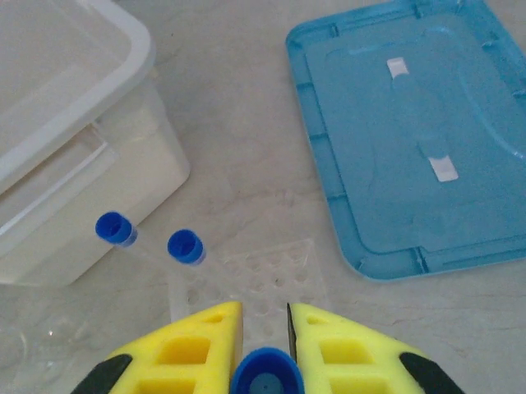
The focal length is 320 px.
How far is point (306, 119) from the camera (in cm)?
36.8
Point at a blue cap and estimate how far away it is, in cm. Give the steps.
Pixel: (267, 371)
Edge pixels: (236, 370), (298, 370)
Apparent size = 298 − 236 = 62 px
Physical size ≈ 1.2 cm
Distance from the camera = focal length × physical size ÷ apparent size = 320 × 1.2 ÷ 62 = 6.2 cm
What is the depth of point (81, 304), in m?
0.320
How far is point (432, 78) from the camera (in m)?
0.364
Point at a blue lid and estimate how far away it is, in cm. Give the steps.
Pixel: (113, 227)
Edge pixels: (99, 218), (133, 241)
Apparent size = √((133 − 99)² + (241 − 218)²) = 41 px
Physical size ≈ 2.1 cm
Distance from the camera = focal length × physical size ÷ apparent size = 320 × 2.1 ÷ 41 = 16.4 cm
